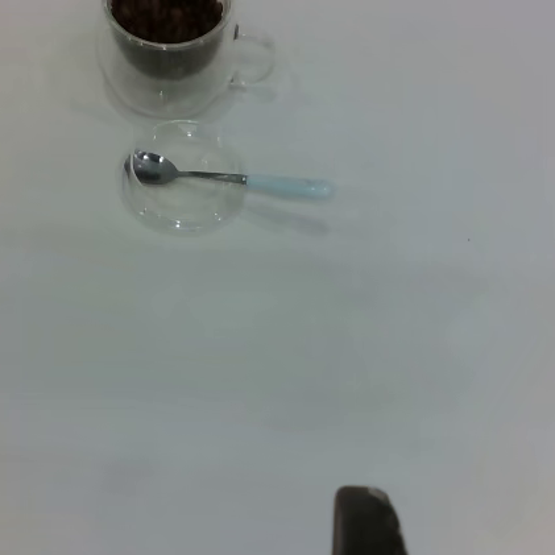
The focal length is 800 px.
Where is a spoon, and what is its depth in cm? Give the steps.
Position in the image: (154, 170)
Opposite edges: (133, 165), (327, 197)
Size in the image = sqrt((327 - 133)**2 + (197 - 165)**2) = 197 px
True size ~ 13.8 cm
Distance from the camera = focal length * true size / size in the image = 800 * 13.8 / 197 = 56.0 cm
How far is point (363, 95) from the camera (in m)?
0.606
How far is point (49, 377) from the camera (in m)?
0.493
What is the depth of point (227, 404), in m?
0.492
